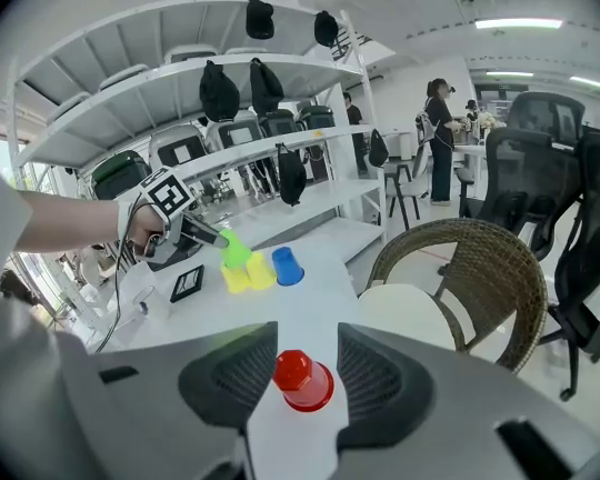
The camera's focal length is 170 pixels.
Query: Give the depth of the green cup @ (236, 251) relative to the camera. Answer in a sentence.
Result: From the lens, the green cup @ (236, 251) is about 37.7 cm away.
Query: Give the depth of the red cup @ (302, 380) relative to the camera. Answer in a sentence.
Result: From the lens, the red cup @ (302, 380) is about 14.1 cm away.
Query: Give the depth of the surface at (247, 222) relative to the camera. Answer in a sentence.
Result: From the lens, the surface at (247, 222) is about 99.8 cm away.
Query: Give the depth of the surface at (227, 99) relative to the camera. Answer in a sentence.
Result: From the lens, the surface at (227, 99) is about 50.2 cm away.
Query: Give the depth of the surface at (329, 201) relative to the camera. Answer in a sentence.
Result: From the lens, the surface at (329, 201) is about 98.2 cm away.
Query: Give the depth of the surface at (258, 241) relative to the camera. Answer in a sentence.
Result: From the lens, the surface at (258, 241) is about 79.3 cm away.
